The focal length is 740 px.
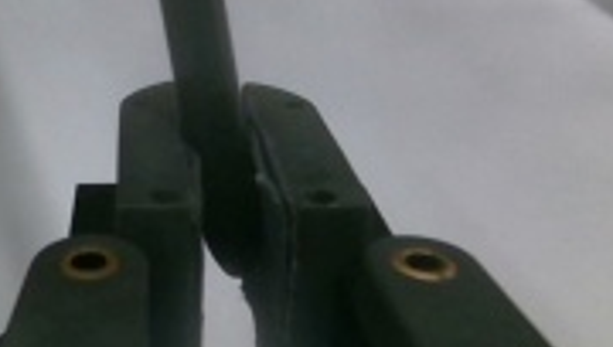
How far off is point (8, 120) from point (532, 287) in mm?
162

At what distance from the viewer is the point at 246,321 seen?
0.191 metres

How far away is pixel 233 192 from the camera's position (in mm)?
91

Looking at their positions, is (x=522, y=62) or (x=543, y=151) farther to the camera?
(x=522, y=62)

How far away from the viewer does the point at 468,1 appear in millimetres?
274

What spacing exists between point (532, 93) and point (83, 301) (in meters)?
0.204

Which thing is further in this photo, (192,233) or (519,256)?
(519,256)

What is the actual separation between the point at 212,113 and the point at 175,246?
20 millimetres

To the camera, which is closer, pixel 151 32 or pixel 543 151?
pixel 543 151

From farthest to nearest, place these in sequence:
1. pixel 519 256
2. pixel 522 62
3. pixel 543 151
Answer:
pixel 522 62
pixel 543 151
pixel 519 256

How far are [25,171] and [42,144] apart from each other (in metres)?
0.012

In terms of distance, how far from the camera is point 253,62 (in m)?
0.252

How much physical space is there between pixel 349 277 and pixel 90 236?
2.6 centimetres

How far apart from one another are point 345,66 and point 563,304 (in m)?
0.098

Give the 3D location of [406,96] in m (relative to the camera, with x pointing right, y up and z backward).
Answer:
(0.030, 0.025, -0.243)

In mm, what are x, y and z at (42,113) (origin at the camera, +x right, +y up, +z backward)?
(-88, 19, -235)

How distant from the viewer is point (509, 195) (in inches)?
8.61

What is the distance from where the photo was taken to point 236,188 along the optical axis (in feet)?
0.299

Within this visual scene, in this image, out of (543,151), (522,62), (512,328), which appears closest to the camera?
(512,328)

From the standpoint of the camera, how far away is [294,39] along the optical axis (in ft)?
0.854

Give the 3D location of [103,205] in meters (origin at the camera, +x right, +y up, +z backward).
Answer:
(-0.024, -0.004, -0.084)

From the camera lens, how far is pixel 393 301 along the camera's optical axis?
2.71 inches

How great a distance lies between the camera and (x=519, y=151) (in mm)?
229
